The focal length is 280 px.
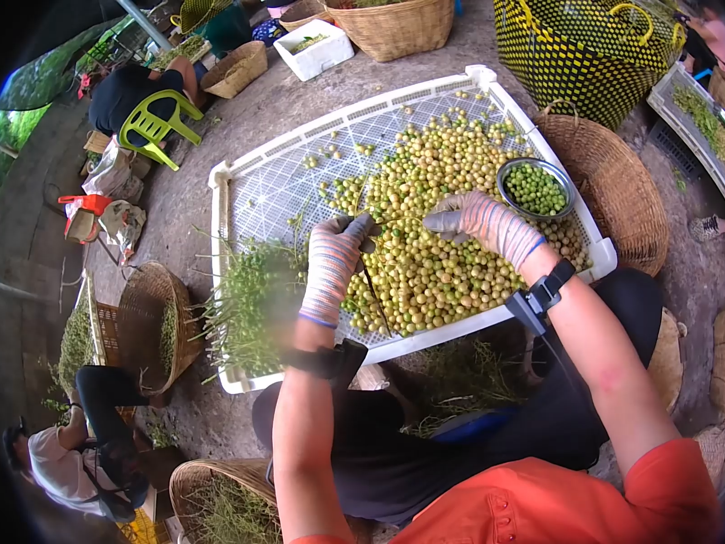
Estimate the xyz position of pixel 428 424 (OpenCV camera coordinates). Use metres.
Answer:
(0.153, 0.373, 0.594)

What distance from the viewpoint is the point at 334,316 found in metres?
0.308

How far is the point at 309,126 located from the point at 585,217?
0.673 meters

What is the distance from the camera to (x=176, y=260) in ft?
3.597

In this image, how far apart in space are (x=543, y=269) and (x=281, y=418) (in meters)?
0.343

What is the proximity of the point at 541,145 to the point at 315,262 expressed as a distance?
0.522 metres

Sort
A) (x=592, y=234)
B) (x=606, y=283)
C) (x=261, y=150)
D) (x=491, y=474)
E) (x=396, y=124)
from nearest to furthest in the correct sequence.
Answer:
(x=491, y=474) → (x=606, y=283) → (x=592, y=234) → (x=396, y=124) → (x=261, y=150)

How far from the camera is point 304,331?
293 millimetres

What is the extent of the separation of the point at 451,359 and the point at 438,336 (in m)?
0.260

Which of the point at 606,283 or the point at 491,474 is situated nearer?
the point at 491,474

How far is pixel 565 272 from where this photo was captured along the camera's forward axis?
9.85 inches

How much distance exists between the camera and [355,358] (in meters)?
0.339

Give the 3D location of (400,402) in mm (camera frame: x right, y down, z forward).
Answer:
(88, 317, 618)

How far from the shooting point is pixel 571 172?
0.731m

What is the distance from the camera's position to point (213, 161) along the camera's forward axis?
1309mm

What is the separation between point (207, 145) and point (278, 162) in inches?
43.14

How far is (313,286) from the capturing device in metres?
0.308

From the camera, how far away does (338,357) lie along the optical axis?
31.7 centimetres

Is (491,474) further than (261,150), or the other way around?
(261,150)

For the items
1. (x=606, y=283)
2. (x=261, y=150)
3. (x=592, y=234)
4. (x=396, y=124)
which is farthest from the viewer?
(x=261, y=150)

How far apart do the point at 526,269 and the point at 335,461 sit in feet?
1.217

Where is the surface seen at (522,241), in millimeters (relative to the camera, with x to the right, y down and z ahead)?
(185, -36, 286)
